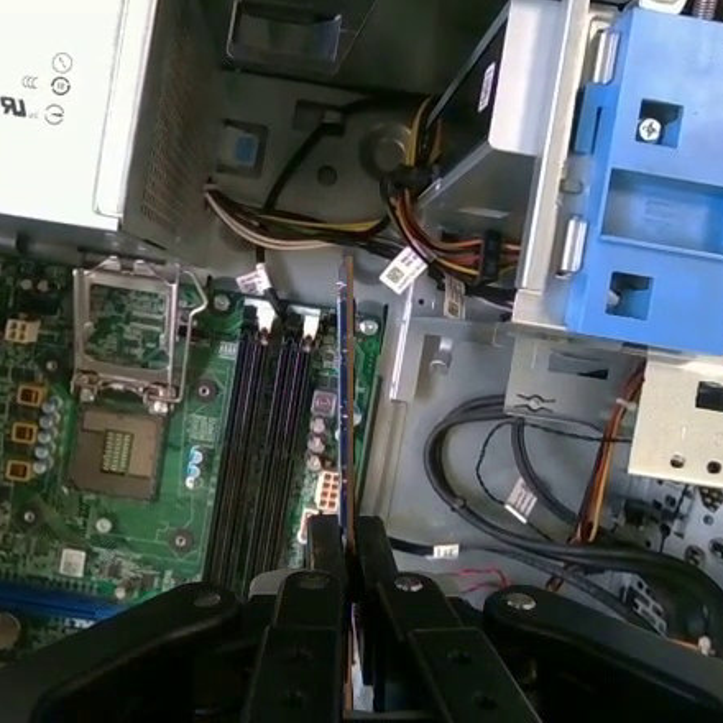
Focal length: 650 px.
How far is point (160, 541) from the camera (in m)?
0.318
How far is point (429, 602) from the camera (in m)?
0.103
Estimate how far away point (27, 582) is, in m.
0.319
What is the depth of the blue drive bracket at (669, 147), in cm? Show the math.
True size: about 8.1 cm
Edge pixels: (636, 342), (691, 18)
Size in pixels = sqrt((691 - 636)^2 + (342 - 18)^2) = 329 px
Distance = focal length * true size / size in pixels = 650 * 8.1 / 329 = 16.0 cm
